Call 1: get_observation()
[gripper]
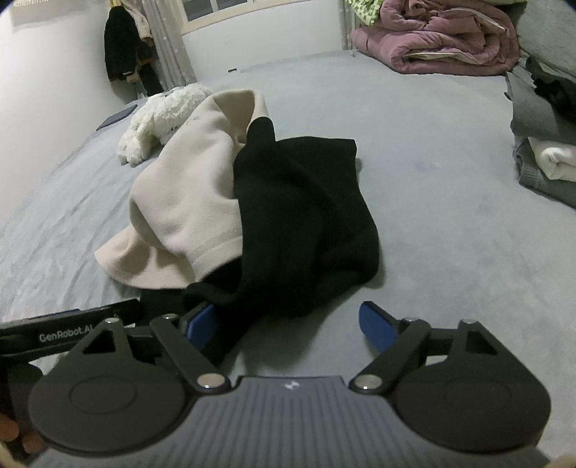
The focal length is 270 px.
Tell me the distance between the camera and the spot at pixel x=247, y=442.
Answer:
3.8 centimetres
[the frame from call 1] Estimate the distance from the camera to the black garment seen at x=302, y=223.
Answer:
18.5 centimetres
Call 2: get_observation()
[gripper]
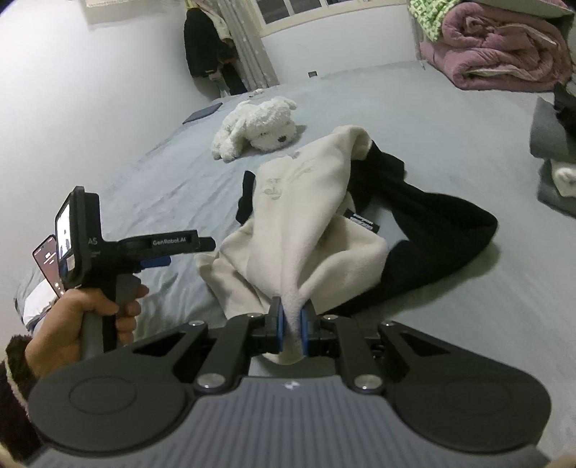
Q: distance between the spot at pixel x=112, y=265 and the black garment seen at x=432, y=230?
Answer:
33.4 centimetres
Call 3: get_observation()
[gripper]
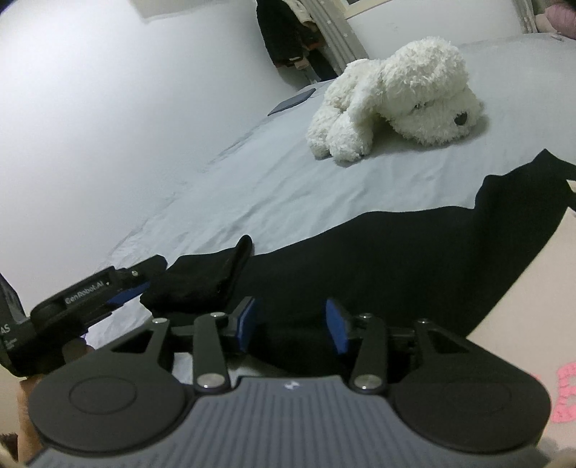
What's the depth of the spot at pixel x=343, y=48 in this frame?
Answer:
180.3 centimetres
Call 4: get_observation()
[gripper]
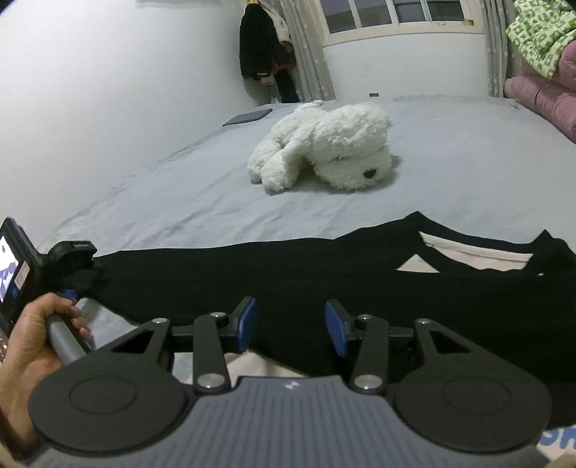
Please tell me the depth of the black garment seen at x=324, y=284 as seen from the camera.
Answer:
21.8 centimetres
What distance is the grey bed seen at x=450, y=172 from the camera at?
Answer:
34.8 centimetres
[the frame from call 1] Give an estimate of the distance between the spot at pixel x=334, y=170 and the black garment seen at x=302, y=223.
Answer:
9.1 centimetres
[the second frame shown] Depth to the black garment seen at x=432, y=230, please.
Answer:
26.8 centimetres
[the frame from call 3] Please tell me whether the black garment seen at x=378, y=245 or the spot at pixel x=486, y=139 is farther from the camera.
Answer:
the spot at pixel x=486, y=139
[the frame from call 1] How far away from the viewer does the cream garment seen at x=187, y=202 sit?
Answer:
18.8 centimetres
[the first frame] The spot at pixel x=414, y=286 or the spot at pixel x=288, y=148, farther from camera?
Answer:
the spot at pixel x=288, y=148
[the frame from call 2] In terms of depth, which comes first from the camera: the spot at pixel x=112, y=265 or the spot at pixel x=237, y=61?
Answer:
the spot at pixel x=112, y=265
